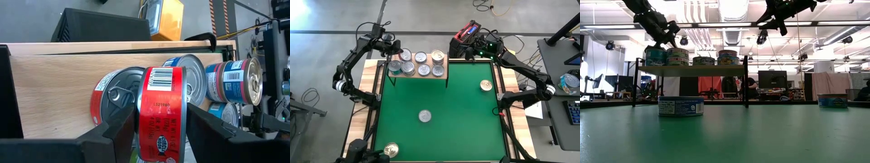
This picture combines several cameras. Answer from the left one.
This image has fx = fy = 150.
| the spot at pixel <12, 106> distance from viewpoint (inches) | 4 |
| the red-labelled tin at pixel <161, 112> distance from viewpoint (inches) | 4 |
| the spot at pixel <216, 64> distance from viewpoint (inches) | 12 |
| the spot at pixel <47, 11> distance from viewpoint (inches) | 37 |
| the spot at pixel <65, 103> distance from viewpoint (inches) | 6 |
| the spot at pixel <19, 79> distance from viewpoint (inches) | 5 |
